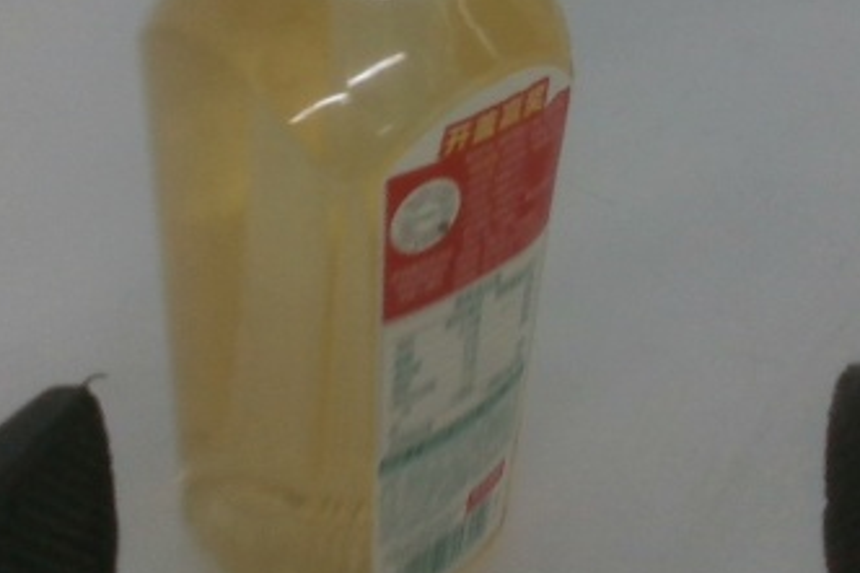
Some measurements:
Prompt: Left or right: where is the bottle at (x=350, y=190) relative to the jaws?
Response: Left

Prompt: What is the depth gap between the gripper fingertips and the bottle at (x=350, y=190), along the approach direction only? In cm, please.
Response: Approx. 5.0 cm

